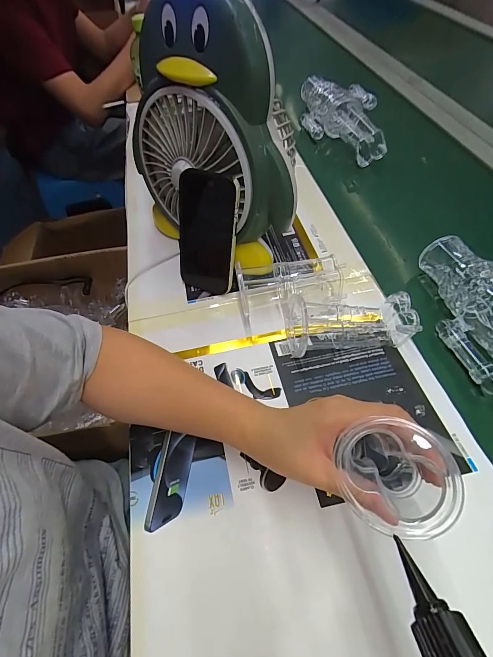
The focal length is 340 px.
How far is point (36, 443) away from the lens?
0.289m

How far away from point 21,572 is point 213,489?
0.517 feet

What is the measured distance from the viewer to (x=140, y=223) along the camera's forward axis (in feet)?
1.777

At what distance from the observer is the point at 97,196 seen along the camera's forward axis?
3.978ft

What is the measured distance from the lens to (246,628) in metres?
0.270

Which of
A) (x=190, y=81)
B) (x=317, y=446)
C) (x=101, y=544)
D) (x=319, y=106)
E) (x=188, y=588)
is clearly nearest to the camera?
(x=317, y=446)

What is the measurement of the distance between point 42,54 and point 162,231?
750 mm

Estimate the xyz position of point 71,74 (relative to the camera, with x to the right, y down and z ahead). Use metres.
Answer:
(-0.457, -0.661, 0.845)

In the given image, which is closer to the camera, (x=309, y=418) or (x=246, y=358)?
(x=309, y=418)

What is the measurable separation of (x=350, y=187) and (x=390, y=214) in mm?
185

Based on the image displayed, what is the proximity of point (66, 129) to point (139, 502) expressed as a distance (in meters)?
1.137

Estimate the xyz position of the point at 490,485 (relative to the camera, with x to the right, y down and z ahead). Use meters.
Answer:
(0.217, 0.139, 0.318)

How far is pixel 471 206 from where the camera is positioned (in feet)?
2.877

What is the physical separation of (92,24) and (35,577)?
1.618 meters

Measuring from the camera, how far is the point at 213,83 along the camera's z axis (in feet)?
1.065

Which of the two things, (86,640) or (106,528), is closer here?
(86,640)

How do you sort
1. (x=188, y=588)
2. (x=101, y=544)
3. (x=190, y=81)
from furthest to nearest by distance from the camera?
(x=101, y=544) > (x=190, y=81) > (x=188, y=588)

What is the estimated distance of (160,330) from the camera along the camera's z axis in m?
0.433

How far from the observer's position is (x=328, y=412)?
253 mm

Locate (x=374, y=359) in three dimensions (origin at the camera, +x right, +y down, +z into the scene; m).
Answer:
(0.145, 0.035, 0.397)

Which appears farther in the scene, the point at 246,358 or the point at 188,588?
the point at 246,358

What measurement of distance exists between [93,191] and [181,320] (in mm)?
1017

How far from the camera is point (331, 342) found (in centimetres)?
39.6
